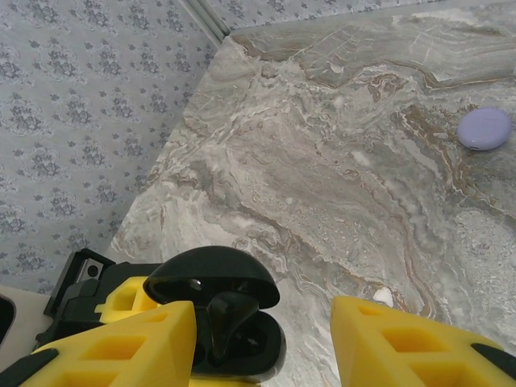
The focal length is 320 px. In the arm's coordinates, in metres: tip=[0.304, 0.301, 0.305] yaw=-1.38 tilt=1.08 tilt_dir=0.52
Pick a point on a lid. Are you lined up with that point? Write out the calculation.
Lid: pixel (199, 273)
Spot straight below the gripper: (416, 360)
Offset right in the image ≈ -0.017 m
Offset up in the image ≈ 0.012 m
Image right, in the arm's axes = (cos(yaw), sin(yaw)) = (cos(-1.38), sin(-1.38)) = (0.190, -0.982)
Image up, in the arm's axes = (-sin(yaw), cos(yaw)) = (0.982, 0.190)
Move = offset right · image right + offset up · image up = -0.017 · (0.190, -0.982) + 0.012 · (0.982, 0.190) = (0.009, 0.019) m
New position = tip + move = (0.304, 0.301) + (0.009, 0.019) = (0.313, 0.320) m
Length of the move = √(0.009² + 0.019²) = 0.021 m
Lined up (within 0.02 m)? 0.021 ≥ 0.02, so no
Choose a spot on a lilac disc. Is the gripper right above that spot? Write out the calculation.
Lilac disc: pixel (484, 128)
Spot straight below the gripper: (416, 360)
Offset right in the image ≈ 0.128 m
Offset up in the image ≈ 0.216 m
Image right, in the arm's axes = (cos(yaw), sin(yaw)) = (cos(-1.38), sin(-1.38)) = (0.190, -0.982)
Image up, in the arm's axes = (-sin(yaw), cos(yaw)) = (0.982, 0.190)
Move = offset right · image right + offset up · image up = 0.128 · (0.190, -0.982) + 0.216 · (0.982, 0.190) = (0.236, -0.085) m
New position = tip + move = (0.304, 0.301) + (0.236, -0.085) = (0.540, 0.216) m
Length of the move = √(0.236² + (-0.085)²) = 0.251 m
Lined up (within 0.02 m)? 0.251 ≥ 0.02, so no
